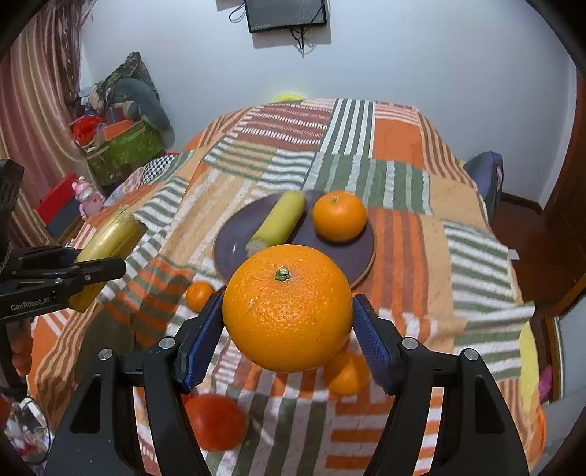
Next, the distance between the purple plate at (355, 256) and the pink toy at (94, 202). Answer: Around 102.3 cm.
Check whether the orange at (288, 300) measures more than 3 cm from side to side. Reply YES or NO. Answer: YES.
